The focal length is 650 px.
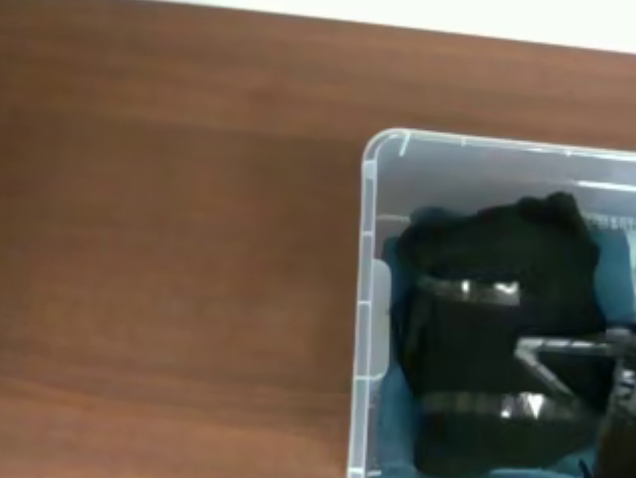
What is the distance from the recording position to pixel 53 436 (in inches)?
20.84

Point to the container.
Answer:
[360, 372]

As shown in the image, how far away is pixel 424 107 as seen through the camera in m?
0.663

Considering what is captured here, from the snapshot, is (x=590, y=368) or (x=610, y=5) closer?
(x=590, y=368)

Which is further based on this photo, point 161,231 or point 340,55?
point 340,55

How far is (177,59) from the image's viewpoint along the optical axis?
0.665 meters

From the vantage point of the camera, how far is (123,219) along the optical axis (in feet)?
1.965

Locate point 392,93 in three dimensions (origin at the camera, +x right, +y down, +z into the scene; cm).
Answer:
(7.5, -14.9, 66.7)

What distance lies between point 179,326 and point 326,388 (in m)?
0.137

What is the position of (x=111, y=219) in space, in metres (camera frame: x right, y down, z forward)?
(-0.193, -0.018, 0.598)

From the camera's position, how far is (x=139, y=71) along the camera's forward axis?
0.657 m

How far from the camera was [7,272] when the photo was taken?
0.575 meters

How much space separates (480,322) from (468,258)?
0.046 m

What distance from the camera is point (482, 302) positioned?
46.7cm

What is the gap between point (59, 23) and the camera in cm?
67.3

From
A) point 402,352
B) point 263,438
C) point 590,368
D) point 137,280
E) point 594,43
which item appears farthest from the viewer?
point 594,43

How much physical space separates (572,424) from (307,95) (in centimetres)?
39.0

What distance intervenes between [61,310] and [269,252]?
19.1 cm
